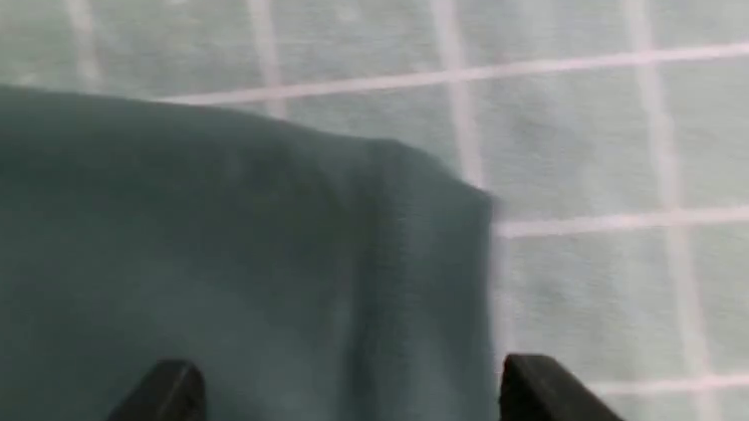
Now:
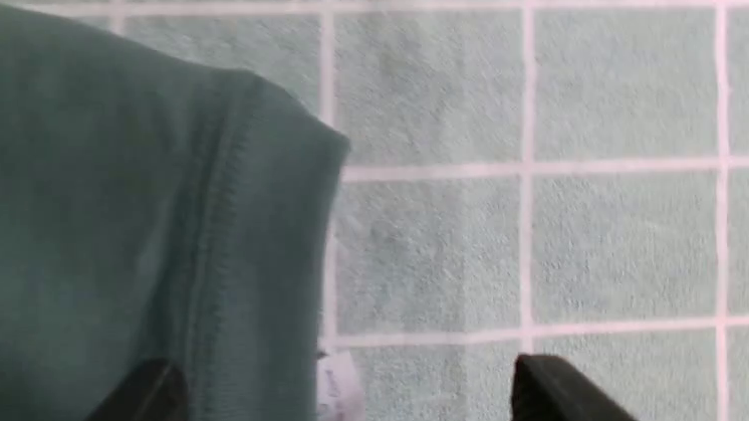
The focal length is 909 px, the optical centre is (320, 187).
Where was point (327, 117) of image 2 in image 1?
[472, 177]
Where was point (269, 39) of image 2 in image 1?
[415, 111]
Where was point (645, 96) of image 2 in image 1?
out of view
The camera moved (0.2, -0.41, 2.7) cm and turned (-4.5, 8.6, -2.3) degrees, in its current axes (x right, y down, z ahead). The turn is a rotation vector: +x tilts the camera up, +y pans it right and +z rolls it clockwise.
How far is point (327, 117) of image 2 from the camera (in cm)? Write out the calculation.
In image 1: (472, 177)
Lens distortion: small
Without the rotation = (472, 177) rotated by (4.5, -8.6, 2.3) degrees = (336, 109)
Shift in x = 336 - 327 = 9 px, too small to triangulate
Depth by eye ~ 20.4 cm
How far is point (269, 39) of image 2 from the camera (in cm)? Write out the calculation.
In image 1: (415, 111)
Lens distortion: small
Without the rotation = (415, 111) rotated by (4.5, -8.6, 2.3) degrees = (283, 40)
Shift in x = 283 - 269 = 14 px
Pixels from centre = 283 - 320 = -37 px
Depth = (focal length * move right - pixels from centre * move ahead) / shift = (909 * 0.2 - (-37) * 2.7) / 14 = (181.8 - (-99.9)) / 14 = 281.7 / 14 = 20.1 cm
